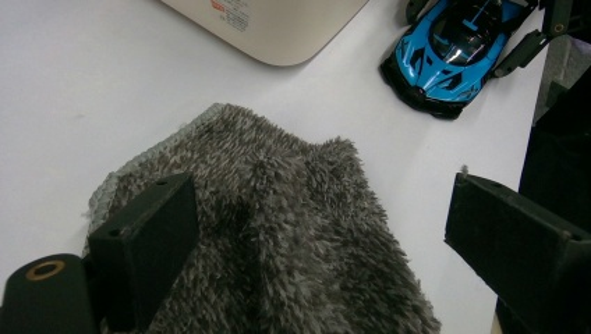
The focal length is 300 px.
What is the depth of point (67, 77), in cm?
18.3
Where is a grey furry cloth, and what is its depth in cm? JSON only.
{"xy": [296, 269], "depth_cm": 9.4}
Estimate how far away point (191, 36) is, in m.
0.213
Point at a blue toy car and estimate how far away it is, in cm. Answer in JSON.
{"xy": [435, 70], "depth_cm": 20.8}
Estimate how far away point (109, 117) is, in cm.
17.6
